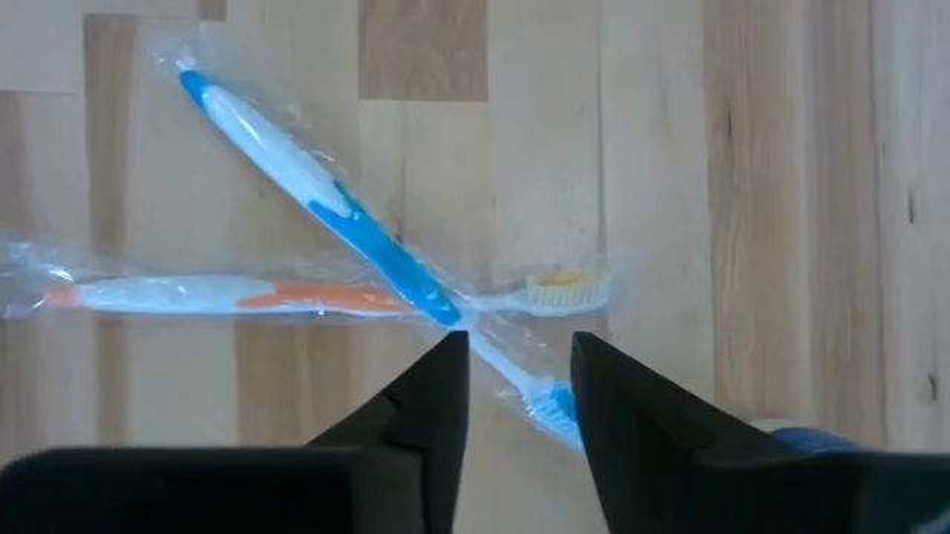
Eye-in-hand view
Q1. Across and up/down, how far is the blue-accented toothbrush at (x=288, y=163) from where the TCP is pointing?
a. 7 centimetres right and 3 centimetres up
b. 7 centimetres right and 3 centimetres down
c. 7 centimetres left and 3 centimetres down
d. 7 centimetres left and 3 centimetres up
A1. d.

